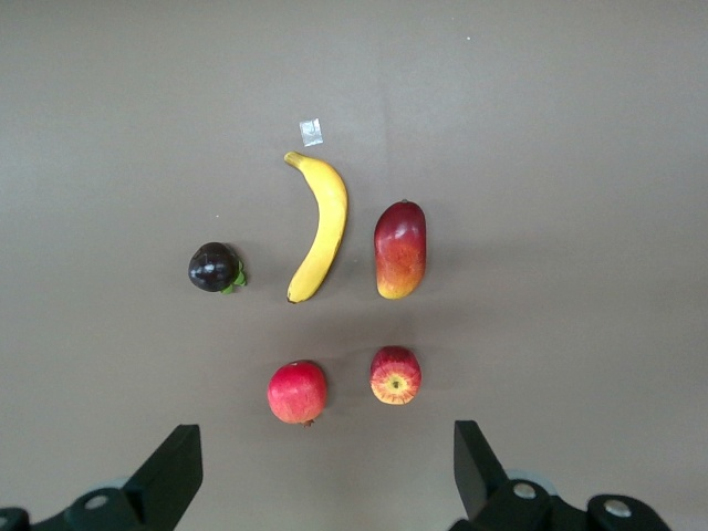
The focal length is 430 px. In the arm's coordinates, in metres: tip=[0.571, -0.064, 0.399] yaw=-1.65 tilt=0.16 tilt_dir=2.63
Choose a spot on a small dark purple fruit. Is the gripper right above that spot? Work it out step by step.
Small dark purple fruit: pixel (215, 264)
Going straight down, the gripper lands at: (369, 246)
Gap right in the image ≈ -0.188 m
Gap up in the image ≈ -0.013 m
Image right, in the arm's axes = (cos(yaw), sin(yaw)) = (cos(-1.65), sin(-1.65)) = (-0.079, -0.997)
Image up, in the arm's axes = (-sin(yaw), cos(yaw)) = (0.997, -0.079)
Move = gap right × image right + gap up × image up = -0.188 × (-0.079, -0.997) + (-0.013) × (0.997, -0.079) = (0.002, 0.188) m
Target = tip + move = (0.571, -0.064) + (0.002, 0.188) = (0.573, 0.124) m
Distance to move = √(0.002² + 0.188²) = 0.188 m
Lined up (within 0.02 m)? 0.188 ≥ 0.02, so no
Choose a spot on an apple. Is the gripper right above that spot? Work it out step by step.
Apple: pixel (394, 378)
Going straight down, the gripper lands at: (369, 246)
Gap right in the image ≈ 0.031 m
Gap up in the image ≈ -0.154 m
Image right, in the arm's axes = (cos(yaw), sin(yaw)) = (cos(-1.65), sin(-1.65)) = (-0.079, -0.997)
Image up, in the arm's axes = (-sin(yaw), cos(yaw)) = (0.997, -0.079)
Move = gap right × image right + gap up × image up = 0.031 × (-0.079, -0.997) + (-0.154) × (0.997, -0.079) = (-0.156, -0.019) m
Target = tip + move = (0.571, -0.064) + (-0.156, -0.019) = (0.415, -0.083) m
Distance to move = √((-0.156)² + (-0.019)²) = 0.157 m
Lined up (within 0.02 m)? 0.157 ≥ 0.02, so no
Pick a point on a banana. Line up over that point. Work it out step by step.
Banana: pixel (325, 183)
Going straight down, the gripper lands at: (369, 246)
Gap right in the image ≈ -0.051 m
Gap up in the image ≈ 0.083 m
Image right, in the arm's axes = (cos(yaw), sin(yaw)) = (cos(-1.65), sin(-1.65)) = (-0.079, -0.997)
Image up, in the arm's axes = (-sin(yaw), cos(yaw)) = (0.997, -0.079)
Move = gap right × image right + gap up × image up = -0.051 × (-0.079, -0.997) + 0.083 × (0.997, -0.079) = (0.087, 0.044) m
Target = tip + move = (0.571, -0.064) + (0.087, 0.044) = (0.658, -0.020) m
Distance to move = √(0.087² + 0.044²) = 0.097 m
Already lined up (within 0.02 m)? 0.097 ≥ 0.02, so no
